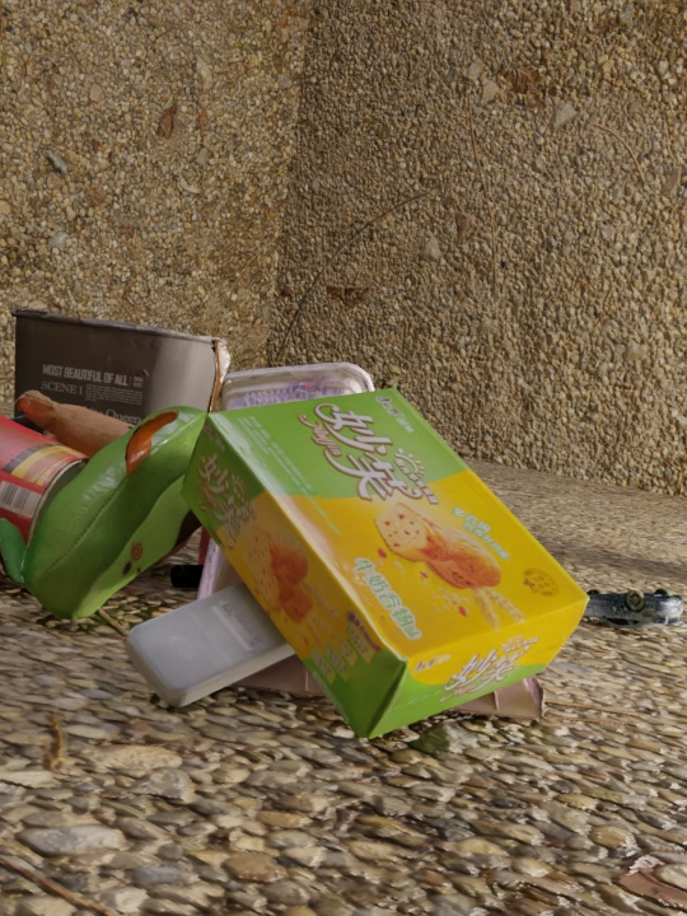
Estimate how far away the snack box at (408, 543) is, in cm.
71.0
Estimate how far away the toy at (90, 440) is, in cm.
99.6
